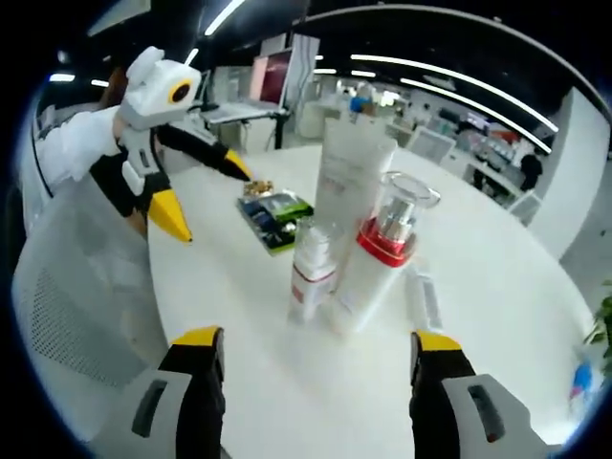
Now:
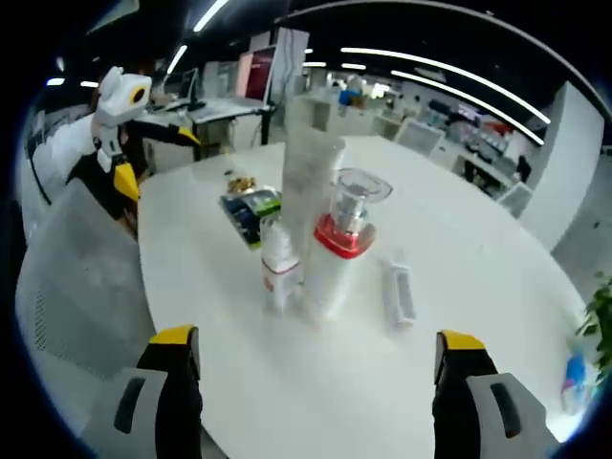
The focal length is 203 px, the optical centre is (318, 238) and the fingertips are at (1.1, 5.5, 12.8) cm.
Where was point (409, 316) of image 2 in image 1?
[436, 327]
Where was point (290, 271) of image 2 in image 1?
[325, 279]
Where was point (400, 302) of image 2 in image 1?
[427, 312]
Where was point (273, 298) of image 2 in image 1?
[301, 307]
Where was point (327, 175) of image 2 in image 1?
[371, 177]
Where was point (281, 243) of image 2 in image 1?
[319, 248]
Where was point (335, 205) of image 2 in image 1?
[381, 209]
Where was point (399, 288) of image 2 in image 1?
[425, 297]
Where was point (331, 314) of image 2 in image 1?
[362, 323]
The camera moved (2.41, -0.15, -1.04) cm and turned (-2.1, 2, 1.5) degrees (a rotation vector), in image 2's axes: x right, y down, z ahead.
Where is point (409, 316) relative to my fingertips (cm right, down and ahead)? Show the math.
Same point in image 1: (436, 327)
Lens distortion: too large to triangulate
Depth ≈ 20.9 cm
Right of the camera ≈ 10.7 cm
Down from the camera ≈ 9.2 cm
From the fingertips = (right, down, depth) − fingertips = (10.7, 9.2, 20.9) − (1.1, 5.5, 12.8) = (9.6, 3.7, 8.1) cm
Between the fingers? no
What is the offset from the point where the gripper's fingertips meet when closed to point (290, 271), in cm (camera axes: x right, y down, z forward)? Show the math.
Same point in image 1: (325, 279)
Lens distortion: small
Corrected for the turn = (325, 279) rotated by (2.1, -2, -1.5) degrees = (319, 271)
Shift in x = 319 − 290 = 29 px
Pixels from centre = 319 − 318 = 1 px
Depth = (focal length × move right − pixels from centre × move ahead) ÷ shift = (203 × 2.41 − 1 × (-1.04)) ÷ 29 = (489.23 − (-1.04)) ÷ 29 = 490.27 ÷ 29 = 16.9 cm
Right of the camera = (x − centre x) × depth ÷ focal length = (290 − 318) × 16.9 ÷ 203 = -2.3 cm
Down from the camera = (y − centre y) × depth ÷ focal length = (271 − 238) × 16.9 ÷ 203 = 2.7 cm
From the fingertips = (right, down, depth) − fingertips = (-2.3, 2.7, 16.9) − (1.1, 5.5, 12.8) = (-3.4, -2.8, 4.1) cm
Between the fingers? no
